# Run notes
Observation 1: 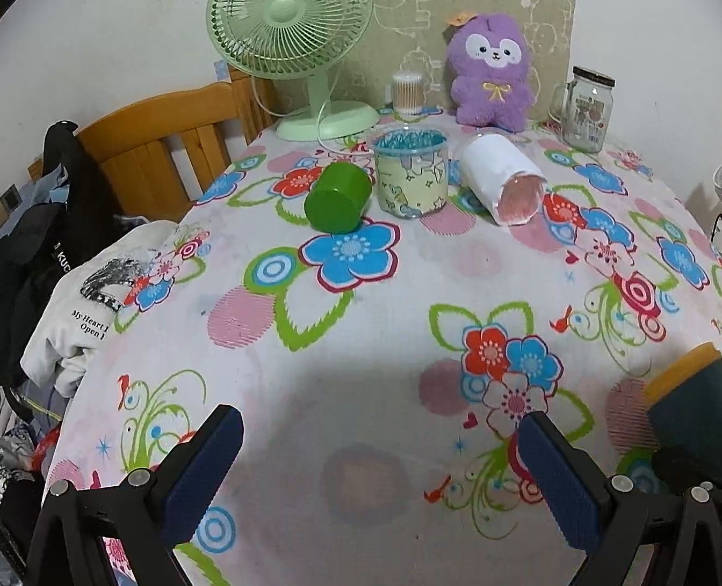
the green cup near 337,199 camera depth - 269 millimetres
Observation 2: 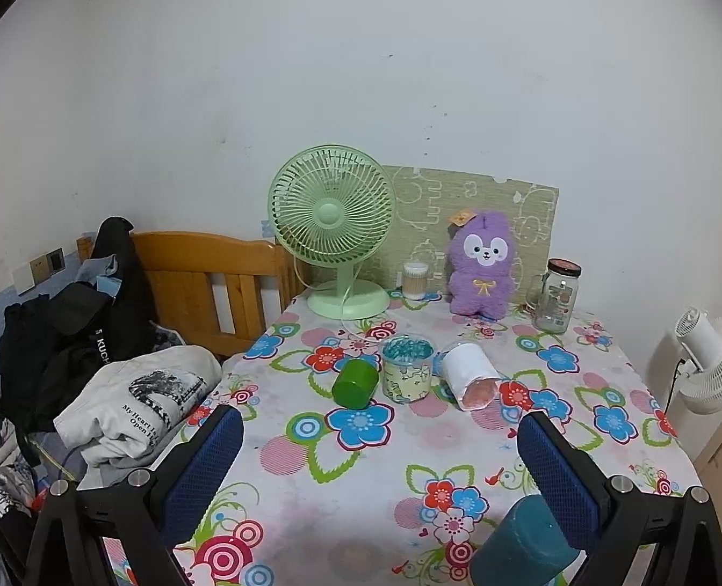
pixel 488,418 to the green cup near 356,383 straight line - 182 millimetres
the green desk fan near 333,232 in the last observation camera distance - 545 millimetres
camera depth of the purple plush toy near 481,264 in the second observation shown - 632 millimetres
